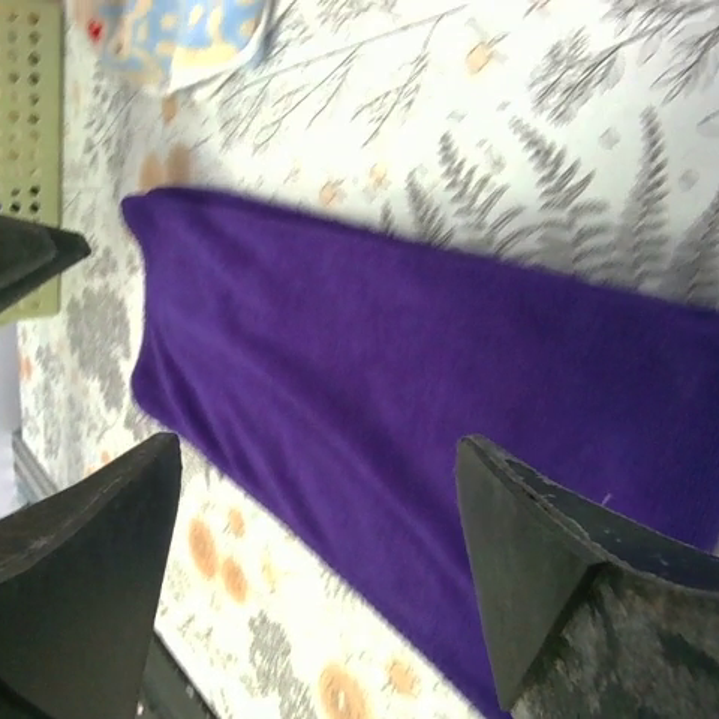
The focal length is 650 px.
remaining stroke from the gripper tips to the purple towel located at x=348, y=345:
9.7 cm
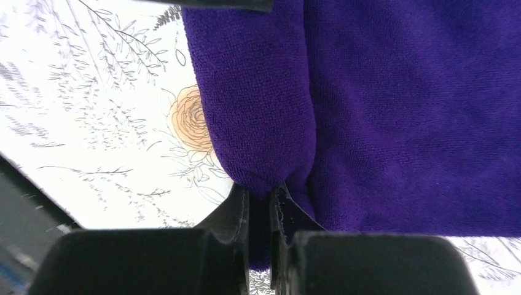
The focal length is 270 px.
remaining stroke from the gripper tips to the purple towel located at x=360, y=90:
3.2 cm
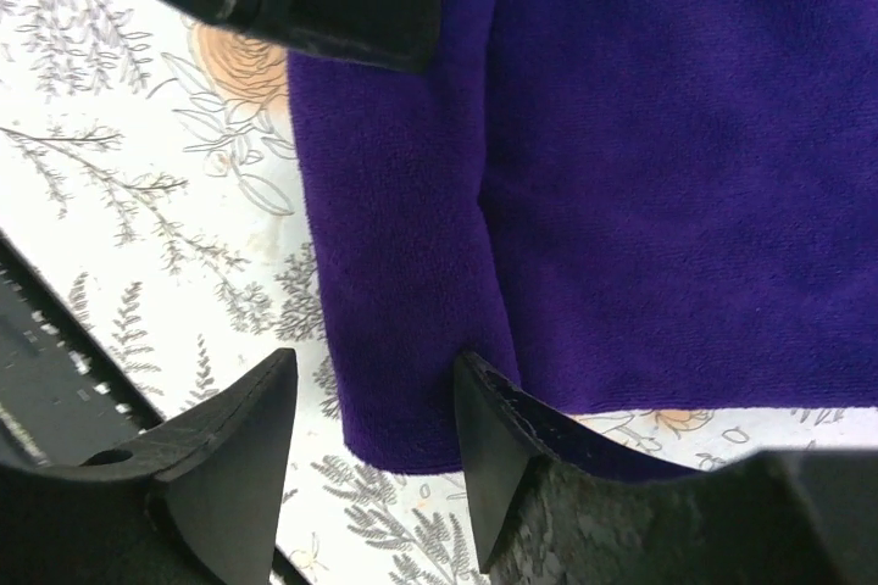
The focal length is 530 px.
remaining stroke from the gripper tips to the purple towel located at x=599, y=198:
4.1 cm
